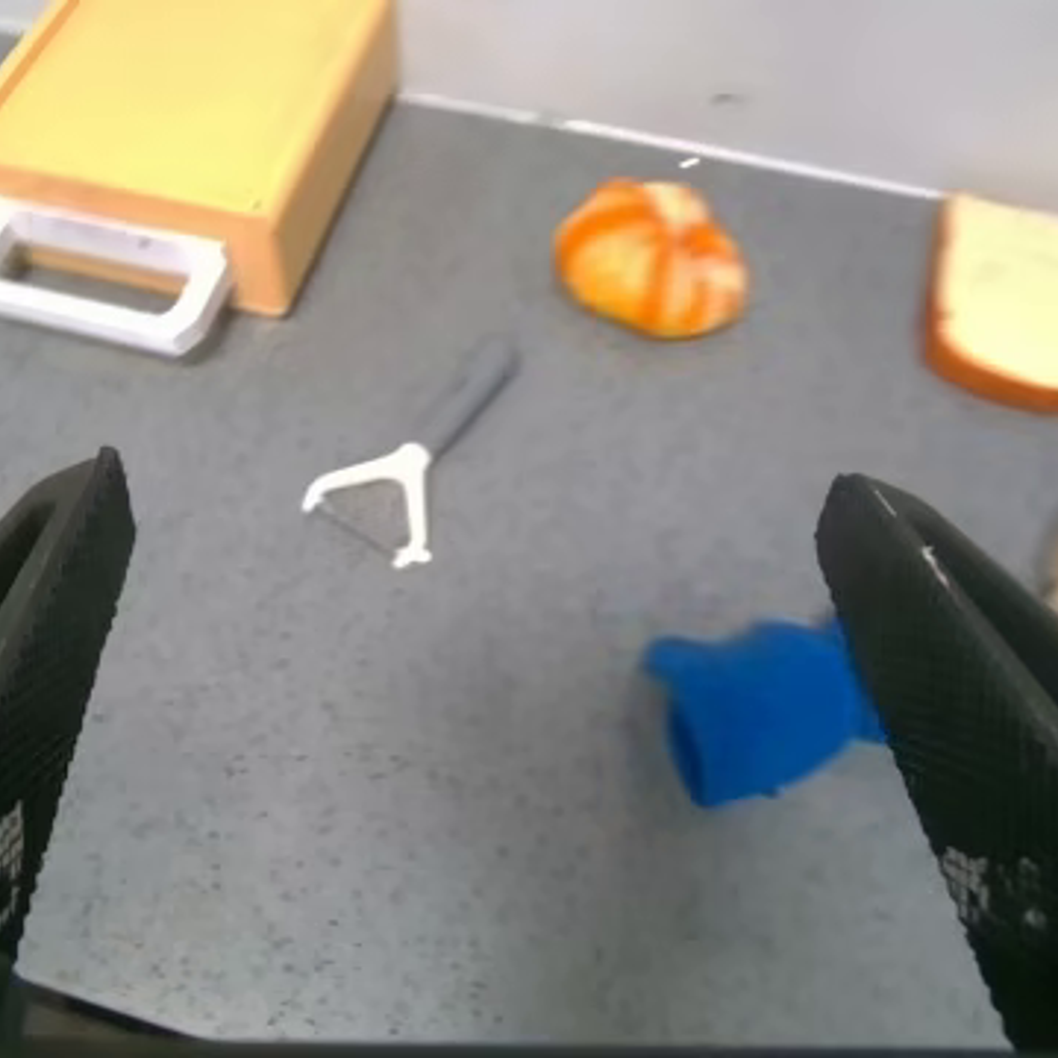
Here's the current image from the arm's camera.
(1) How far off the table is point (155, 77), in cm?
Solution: 7.5 cm
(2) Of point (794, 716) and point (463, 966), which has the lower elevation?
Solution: point (463, 966)
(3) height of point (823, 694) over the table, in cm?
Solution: 5.0 cm
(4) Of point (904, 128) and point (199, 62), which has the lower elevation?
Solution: point (904, 128)
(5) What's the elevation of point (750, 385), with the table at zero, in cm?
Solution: 0.0 cm
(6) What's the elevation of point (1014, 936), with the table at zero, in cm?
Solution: 33.0 cm
